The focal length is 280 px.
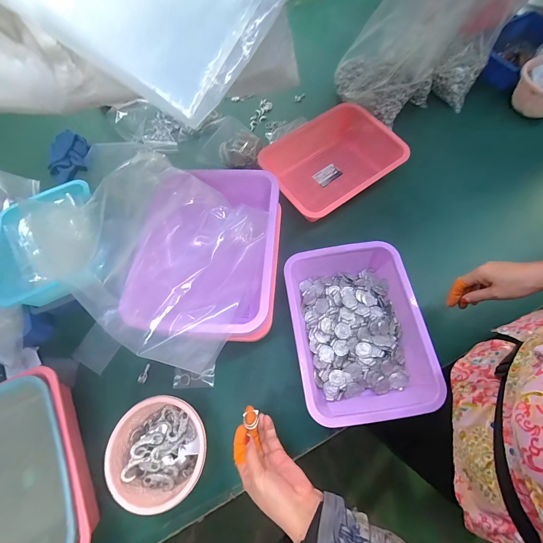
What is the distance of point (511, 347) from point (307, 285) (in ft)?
1.130

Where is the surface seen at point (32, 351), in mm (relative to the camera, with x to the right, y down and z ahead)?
(-498, 166, 591)

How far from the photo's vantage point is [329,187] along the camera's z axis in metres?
0.730

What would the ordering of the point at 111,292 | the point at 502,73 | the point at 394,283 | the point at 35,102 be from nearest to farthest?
the point at 35,102
the point at 111,292
the point at 394,283
the point at 502,73

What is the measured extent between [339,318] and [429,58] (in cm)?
77.4

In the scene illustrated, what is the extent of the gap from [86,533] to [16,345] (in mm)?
340

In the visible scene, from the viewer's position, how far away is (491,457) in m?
0.324

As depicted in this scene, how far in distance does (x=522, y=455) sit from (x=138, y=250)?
20.14 inches

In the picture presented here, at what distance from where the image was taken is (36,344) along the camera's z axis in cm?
59.5

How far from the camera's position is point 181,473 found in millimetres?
462

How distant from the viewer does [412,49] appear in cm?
73.5

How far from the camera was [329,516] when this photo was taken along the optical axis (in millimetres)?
324

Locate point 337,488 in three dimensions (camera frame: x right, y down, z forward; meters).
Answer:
(0.269, 0.876, 1.137)

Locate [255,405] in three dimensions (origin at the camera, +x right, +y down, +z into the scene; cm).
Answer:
(-3.0, 26.4, 55.4)

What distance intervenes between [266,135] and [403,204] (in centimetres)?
45.0

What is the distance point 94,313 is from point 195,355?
0.228m

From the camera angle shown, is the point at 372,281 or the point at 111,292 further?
the point at 372,281

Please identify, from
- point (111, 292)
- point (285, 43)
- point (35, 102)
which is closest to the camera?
point (35, 102)

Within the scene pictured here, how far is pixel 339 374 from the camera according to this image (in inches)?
20.60

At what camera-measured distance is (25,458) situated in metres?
0.496

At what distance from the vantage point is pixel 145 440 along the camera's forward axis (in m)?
0.469

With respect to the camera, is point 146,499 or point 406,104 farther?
point 406,104

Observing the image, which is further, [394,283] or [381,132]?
[381,132]
